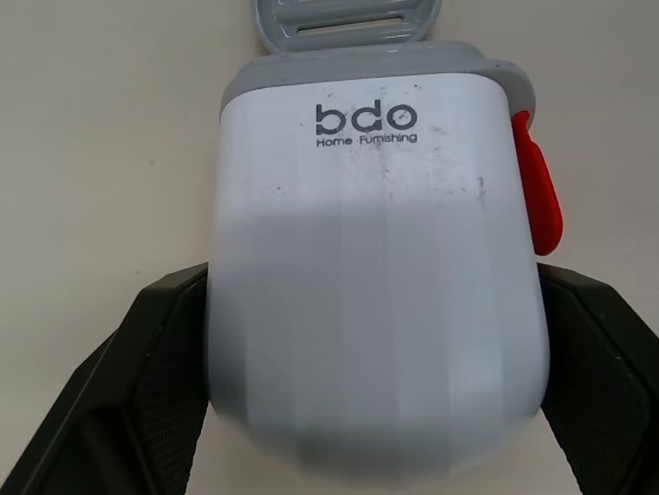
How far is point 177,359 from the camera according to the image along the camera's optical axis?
72 millimetres

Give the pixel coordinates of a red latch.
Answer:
[532, 197]

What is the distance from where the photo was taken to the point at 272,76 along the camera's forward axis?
0.09 metres

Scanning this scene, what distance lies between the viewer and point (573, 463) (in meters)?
0.07

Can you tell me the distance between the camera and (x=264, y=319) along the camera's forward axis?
0.243 feet

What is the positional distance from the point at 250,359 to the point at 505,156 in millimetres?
60

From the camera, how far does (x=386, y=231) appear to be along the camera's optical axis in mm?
76

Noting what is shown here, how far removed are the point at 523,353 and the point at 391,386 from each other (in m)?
0.02

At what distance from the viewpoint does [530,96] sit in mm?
98

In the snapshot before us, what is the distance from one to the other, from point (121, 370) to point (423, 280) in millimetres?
47

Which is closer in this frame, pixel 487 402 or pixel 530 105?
pixel 487 402

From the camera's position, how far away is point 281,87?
90 millimetres

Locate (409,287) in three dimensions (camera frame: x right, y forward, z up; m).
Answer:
(0.013, 0.073, -0.007)

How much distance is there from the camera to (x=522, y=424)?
7.3 cm

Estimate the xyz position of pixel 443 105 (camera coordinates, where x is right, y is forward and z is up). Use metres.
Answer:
(0.022, 0.085, 0.027)

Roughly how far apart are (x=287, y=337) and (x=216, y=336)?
0.046ft
